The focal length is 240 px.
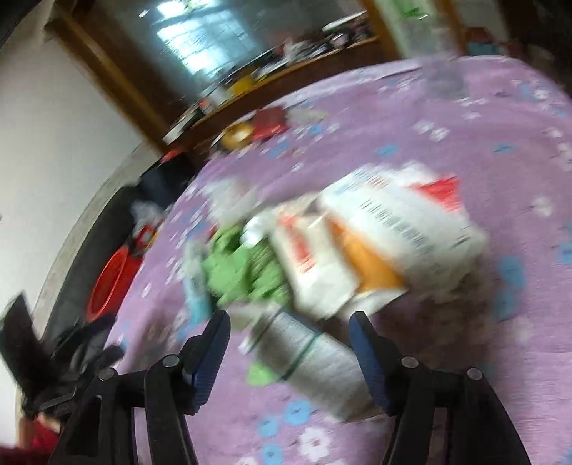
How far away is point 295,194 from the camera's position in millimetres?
298

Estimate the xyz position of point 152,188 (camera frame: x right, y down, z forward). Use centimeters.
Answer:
(-78.6, -27.2, 121.8)

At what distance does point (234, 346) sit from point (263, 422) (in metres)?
0.079

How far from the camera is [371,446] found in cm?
9.1

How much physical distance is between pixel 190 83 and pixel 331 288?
1.425 m

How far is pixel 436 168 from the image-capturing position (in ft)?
0.682

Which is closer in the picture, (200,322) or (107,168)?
(200,322)

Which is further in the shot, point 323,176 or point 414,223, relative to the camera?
point 323,176

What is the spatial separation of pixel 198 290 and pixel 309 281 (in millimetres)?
115

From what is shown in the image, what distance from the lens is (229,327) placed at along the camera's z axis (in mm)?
108

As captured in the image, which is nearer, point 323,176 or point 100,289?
point 323,176

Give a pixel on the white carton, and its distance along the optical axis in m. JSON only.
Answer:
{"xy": [316, 360], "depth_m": 0.110}

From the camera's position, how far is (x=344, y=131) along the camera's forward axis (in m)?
0.346

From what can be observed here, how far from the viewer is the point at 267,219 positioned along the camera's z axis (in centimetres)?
20.3

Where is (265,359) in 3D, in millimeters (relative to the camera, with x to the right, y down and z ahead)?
(-12, 72, 120)

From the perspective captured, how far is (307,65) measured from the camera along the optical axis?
2.131 ft

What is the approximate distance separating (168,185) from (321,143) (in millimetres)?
1133

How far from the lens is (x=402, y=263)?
0.405 ft
